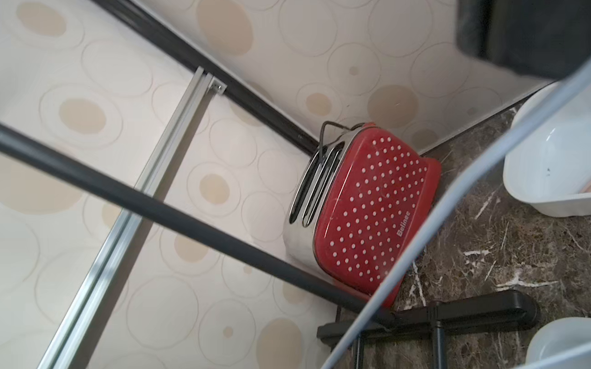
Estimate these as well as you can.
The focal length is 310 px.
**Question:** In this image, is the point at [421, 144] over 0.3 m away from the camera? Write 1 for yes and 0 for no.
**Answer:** 1

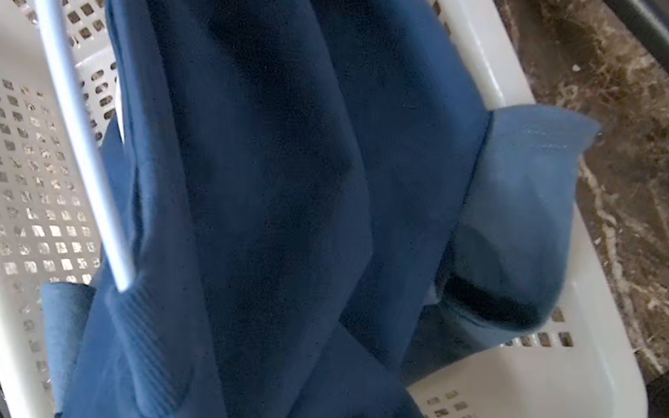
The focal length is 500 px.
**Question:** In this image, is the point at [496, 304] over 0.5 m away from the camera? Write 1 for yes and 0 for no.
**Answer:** 0

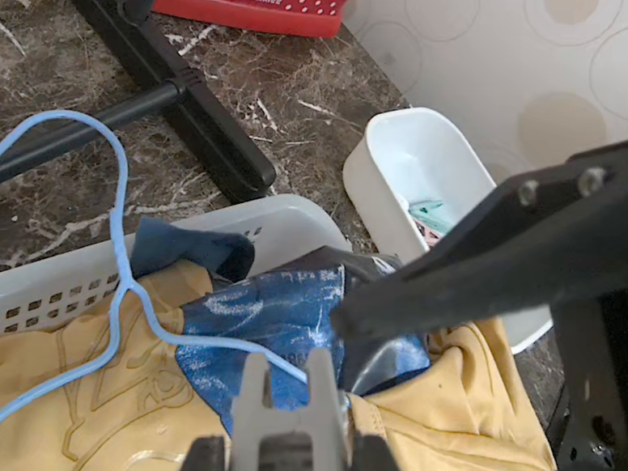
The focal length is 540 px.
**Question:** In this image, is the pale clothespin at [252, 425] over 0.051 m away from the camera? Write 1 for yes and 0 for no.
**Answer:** 1

